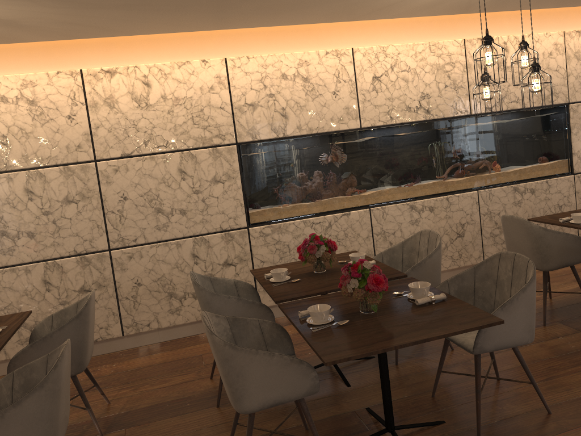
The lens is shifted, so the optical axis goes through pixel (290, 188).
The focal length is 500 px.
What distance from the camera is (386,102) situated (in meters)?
5.01

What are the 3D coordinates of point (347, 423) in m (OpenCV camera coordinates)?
(0.33, 1.38, 2.95)

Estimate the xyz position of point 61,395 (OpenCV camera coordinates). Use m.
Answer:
(-1.02, 0.92, 2.24)

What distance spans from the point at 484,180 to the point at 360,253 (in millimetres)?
2302

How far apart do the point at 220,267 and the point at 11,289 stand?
5.80 ft

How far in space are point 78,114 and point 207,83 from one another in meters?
1.14

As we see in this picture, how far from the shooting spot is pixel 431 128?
5.17 metres

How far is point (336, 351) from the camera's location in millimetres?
2263

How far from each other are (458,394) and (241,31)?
11.4 ft

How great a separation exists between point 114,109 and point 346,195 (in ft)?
7.53

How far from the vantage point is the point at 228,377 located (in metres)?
2.35

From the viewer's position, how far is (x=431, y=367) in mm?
3497

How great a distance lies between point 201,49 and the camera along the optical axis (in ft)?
14.9

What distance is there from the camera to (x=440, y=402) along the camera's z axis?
305cm

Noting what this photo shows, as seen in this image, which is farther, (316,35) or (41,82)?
(316,35)

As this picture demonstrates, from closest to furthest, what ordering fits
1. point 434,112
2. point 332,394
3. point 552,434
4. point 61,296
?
point 552,434
point 332,394
point 61,296
point 434,112

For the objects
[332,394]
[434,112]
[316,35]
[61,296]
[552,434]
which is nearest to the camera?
[552,434]

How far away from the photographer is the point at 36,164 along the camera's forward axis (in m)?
4.24

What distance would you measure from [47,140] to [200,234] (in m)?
1.52

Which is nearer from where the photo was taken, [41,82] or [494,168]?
[41,82]

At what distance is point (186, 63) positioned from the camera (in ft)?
14.8

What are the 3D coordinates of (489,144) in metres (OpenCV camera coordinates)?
(2.13, -0.47, 5.36)

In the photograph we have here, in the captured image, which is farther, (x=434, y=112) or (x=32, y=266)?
(x=434, y=112)
